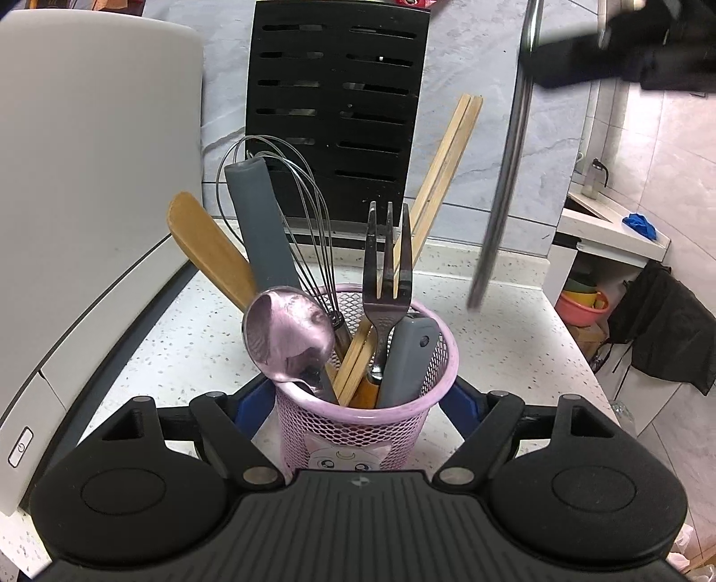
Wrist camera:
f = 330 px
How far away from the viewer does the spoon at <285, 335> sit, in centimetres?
11.5 centimetres
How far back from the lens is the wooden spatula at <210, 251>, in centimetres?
10.4 centimetres
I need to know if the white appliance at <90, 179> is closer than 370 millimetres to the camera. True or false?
true
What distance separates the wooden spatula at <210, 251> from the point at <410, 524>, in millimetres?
99 millimetres
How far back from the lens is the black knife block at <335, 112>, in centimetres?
26.9 centimetres
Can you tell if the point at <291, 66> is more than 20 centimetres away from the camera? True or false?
true
